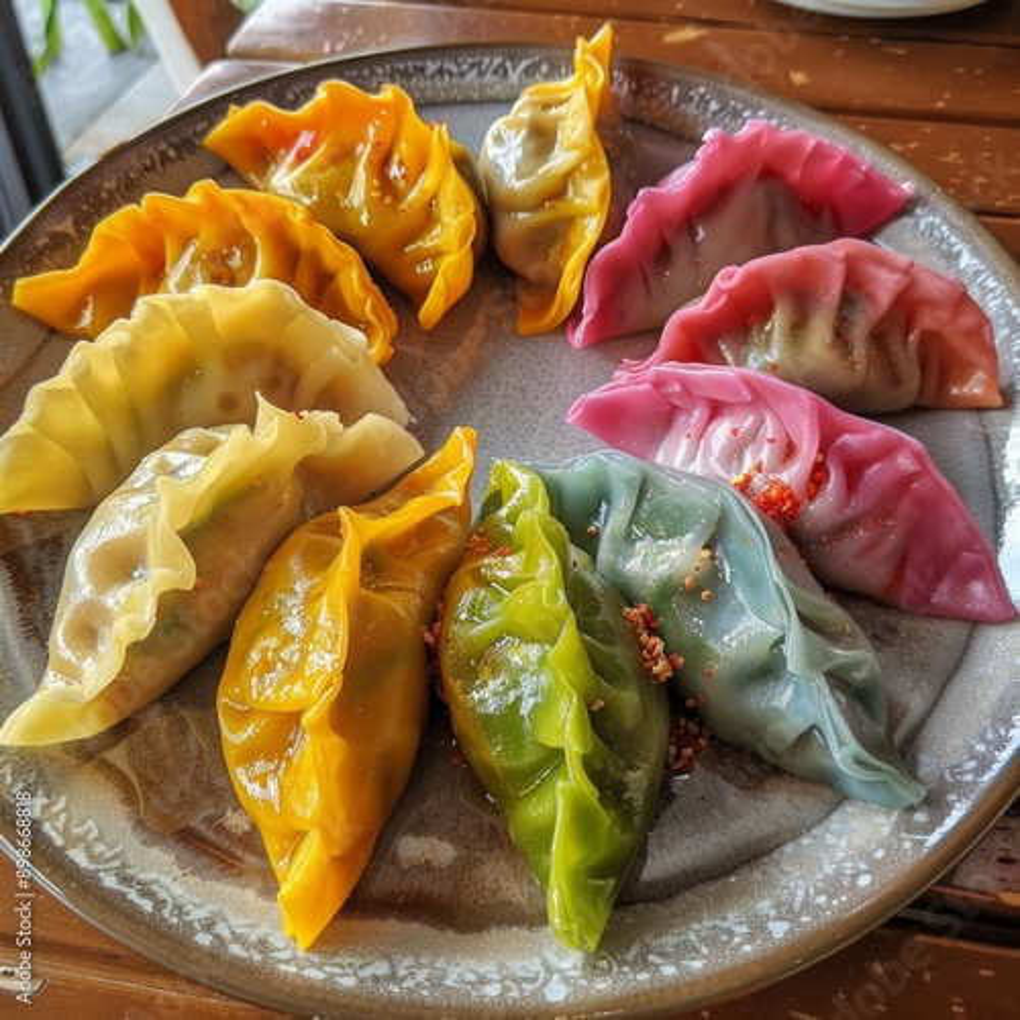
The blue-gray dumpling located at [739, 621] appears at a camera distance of 30.4 centimetres.
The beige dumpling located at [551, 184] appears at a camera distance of 38.5 centimetres.
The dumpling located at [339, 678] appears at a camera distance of 28.9 centimetres.
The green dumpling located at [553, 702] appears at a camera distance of 28.9 centimetres.
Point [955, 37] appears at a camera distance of 45.1 centimetres.
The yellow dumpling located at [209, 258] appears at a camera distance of 37.4 centimetres.
